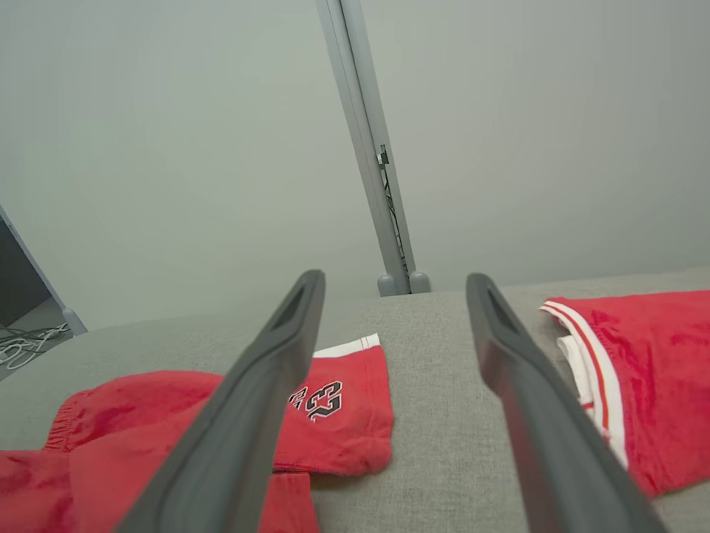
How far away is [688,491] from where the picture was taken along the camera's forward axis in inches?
6.35

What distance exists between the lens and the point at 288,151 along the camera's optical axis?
2.374 feet

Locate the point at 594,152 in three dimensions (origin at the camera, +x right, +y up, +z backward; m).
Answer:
(0.393, 0.189, -0.552)

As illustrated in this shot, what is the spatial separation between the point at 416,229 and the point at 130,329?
50.4 cm

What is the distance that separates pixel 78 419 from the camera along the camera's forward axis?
30.5 cm

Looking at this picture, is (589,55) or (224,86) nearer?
(589,55)

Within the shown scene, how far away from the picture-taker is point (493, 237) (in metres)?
0.676

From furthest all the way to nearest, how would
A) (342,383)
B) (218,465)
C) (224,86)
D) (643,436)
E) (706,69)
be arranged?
1. (224,86)
2. (706,69)
3. (342,383)
4. (643,436)
5. (218,465)

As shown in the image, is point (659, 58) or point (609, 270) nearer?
point (659, 58)

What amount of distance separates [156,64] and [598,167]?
2.707 feet

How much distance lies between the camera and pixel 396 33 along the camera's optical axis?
57.0cm

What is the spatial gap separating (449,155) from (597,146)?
0.800 ft

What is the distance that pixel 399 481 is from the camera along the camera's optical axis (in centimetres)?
21.9

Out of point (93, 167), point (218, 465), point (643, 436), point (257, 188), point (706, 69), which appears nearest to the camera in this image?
point (218, 465)

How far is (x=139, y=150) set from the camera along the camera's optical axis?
2.724 feet

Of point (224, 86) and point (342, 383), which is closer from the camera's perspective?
point (342, 383)

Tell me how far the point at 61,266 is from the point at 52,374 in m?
0.775

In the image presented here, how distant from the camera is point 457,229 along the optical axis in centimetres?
69.2

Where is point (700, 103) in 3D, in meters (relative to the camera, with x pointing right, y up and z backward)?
(0.518, 0.248, -0.473)

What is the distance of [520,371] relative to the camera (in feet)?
0.233

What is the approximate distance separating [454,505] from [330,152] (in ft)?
2.034

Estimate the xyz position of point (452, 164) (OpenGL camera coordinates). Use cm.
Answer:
(17.5, 18.3, -63.6)

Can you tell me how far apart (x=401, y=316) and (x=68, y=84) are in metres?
0.874
